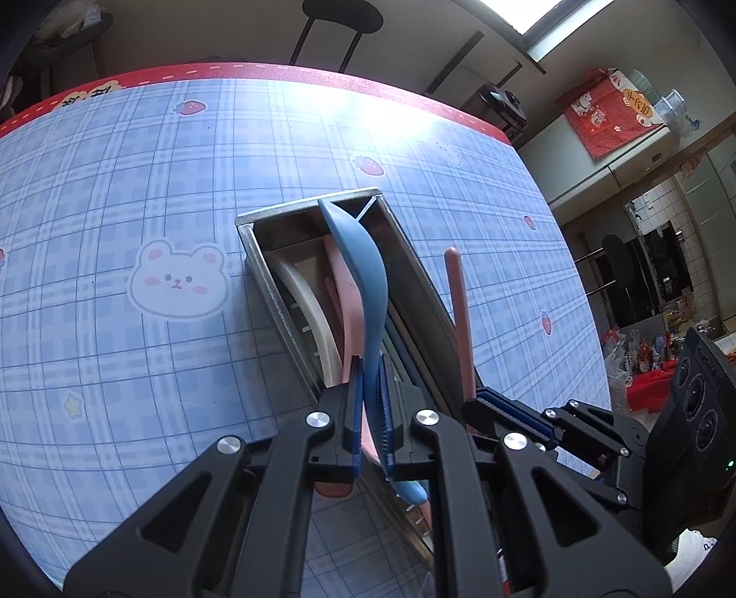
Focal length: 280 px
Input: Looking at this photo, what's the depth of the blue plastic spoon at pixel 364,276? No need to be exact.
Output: Estimated at 11 cm.
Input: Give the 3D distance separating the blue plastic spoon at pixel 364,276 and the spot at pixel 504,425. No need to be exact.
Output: That's roughly 11 cm.
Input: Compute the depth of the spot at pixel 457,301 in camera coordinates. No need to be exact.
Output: It's about 13 cm away.
